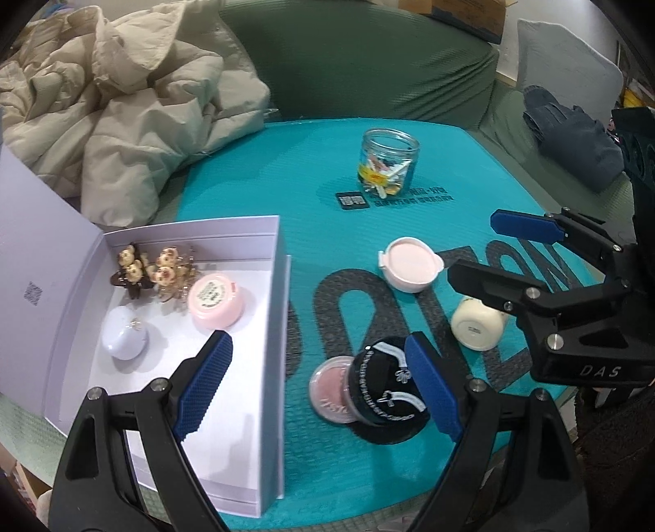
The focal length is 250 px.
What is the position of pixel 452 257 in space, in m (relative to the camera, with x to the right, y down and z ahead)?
(0.156, -0.007, 0.272)

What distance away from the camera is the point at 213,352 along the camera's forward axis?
0.305 ft

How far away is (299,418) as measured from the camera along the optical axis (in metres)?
0.167

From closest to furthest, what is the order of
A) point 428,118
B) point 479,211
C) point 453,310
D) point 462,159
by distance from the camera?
1. point 453,310
2. point 479,211
3. point 462,159
4. point 428,118

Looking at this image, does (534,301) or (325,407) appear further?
(325,407)

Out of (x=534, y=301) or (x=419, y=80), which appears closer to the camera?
(x=534, y=301)

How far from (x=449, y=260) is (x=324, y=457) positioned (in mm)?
242

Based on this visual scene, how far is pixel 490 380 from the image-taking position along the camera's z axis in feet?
0.589

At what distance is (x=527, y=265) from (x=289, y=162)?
39.7 cm

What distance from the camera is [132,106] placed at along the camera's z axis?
8.96 inches

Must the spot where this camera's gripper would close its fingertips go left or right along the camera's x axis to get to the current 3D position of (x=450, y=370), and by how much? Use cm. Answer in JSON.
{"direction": "right", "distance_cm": 4.9}

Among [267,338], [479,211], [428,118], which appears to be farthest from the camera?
[428,118]

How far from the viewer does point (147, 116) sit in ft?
0.791

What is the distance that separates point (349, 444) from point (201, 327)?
6.27 inches

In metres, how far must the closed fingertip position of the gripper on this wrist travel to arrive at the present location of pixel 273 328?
0.051

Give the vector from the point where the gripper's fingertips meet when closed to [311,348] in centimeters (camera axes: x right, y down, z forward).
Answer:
(-0.8, 3.6, 7.4)

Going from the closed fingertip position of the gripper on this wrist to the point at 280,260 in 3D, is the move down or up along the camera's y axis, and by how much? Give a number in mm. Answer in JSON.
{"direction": "up", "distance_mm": 37}

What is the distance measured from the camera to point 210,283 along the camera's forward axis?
0.207m

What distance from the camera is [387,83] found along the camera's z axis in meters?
0.496

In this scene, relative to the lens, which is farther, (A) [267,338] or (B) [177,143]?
(B) [177,143]

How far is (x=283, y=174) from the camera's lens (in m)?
0.359

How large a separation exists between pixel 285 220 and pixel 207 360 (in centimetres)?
22.8

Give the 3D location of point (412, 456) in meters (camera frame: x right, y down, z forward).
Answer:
(0.070, 0.150, 0.145)

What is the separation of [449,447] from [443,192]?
0.343 metres

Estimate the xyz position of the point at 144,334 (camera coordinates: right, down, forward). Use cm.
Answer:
(-16.0, 6.4, 18.1)

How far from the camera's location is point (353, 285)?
0.246 metres

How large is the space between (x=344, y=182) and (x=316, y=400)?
28.7 cm
